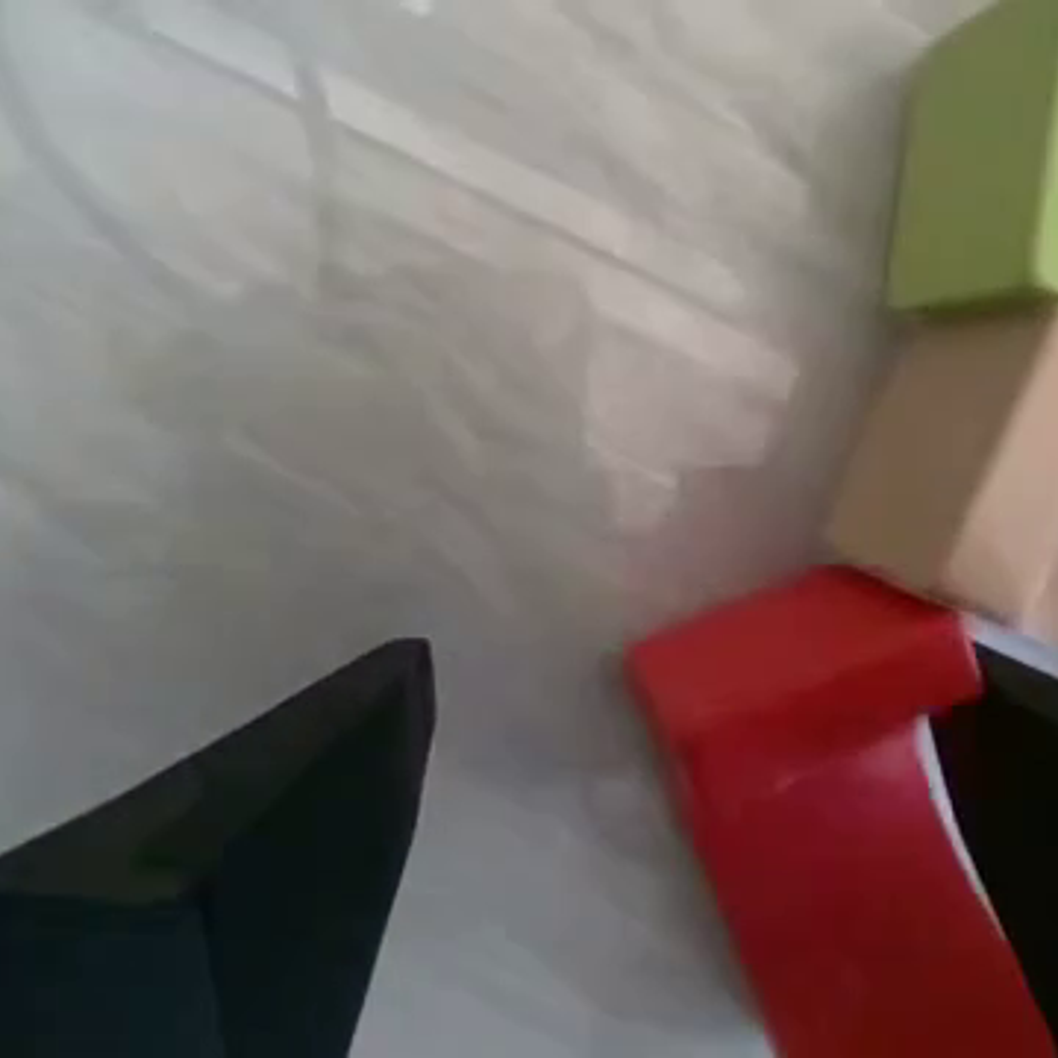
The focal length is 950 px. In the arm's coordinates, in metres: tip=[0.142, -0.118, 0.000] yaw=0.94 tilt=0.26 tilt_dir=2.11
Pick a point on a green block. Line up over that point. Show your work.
Green block: at (1041, 77)
Going straight down, the gripper lands at: (691, 688)
Offset right in the image ≈ 0.031 m
Offset up in the image ≈ 0.063 m
Image right, in the arm's axes = (cos(yaw), sin(yaw)) = (cos(0.94), sin(0.94)) = (0.590, 0.808)
Image up, in the arm's axes = (-sin(yaw), cos(yaw)) = (-0.808, 0.590)
Move = offset right · image right + offset up · image up = 0.031 · (0.590, 0.808) + 0.063 · (-0.808, 0.590) = (-0.033, 0.062) m
Goal = tip + move = (0.142, -0.118) + (-0.033, 0.062) = (0.109, -0.056) m
Length of the move = √((-0.033)² + 0.062²) = 0.070 m
Lined up already (within 0.02 m)? 0.070 ≥ 0.02, so no
